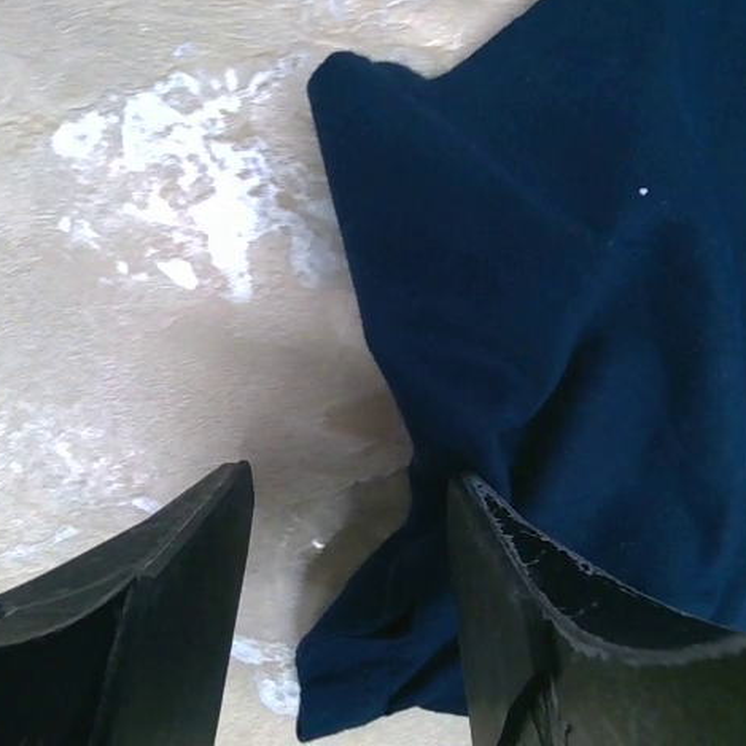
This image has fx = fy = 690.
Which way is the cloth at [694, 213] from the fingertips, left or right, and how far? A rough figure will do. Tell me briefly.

7 centimetres to the right or so.

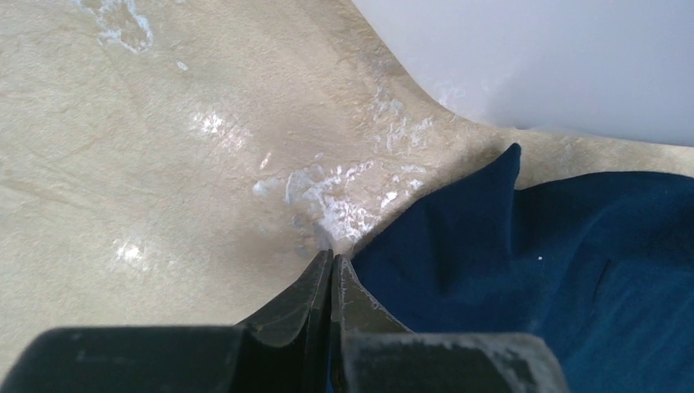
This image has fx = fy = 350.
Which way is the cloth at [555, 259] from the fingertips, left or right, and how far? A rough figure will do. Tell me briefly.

10 centimetres to the right or so.

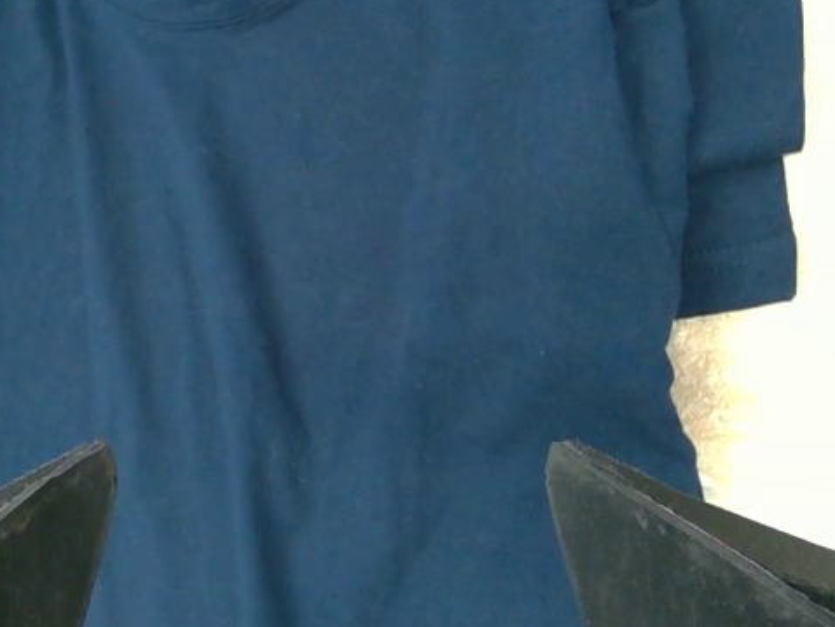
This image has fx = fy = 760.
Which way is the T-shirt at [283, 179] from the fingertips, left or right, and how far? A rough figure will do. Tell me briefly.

2 centimetres to the left or so.

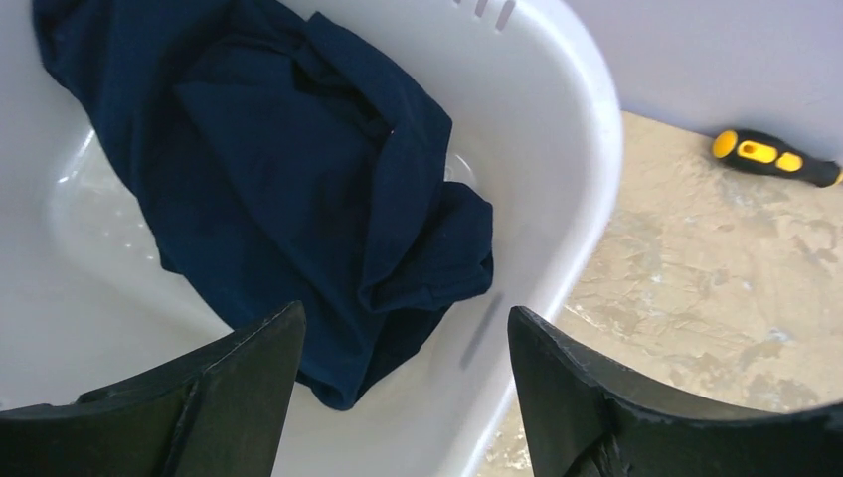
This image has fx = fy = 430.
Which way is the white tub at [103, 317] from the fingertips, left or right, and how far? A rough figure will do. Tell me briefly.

23 centimetres to the left or so.

